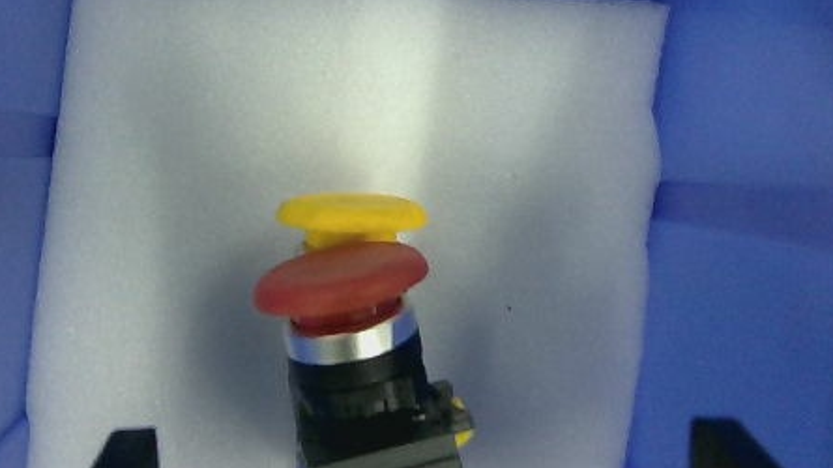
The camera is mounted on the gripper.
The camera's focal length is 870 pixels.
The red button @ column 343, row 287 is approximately 2.0 centimetres in width.
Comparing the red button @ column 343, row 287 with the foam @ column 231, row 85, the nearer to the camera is the red button.
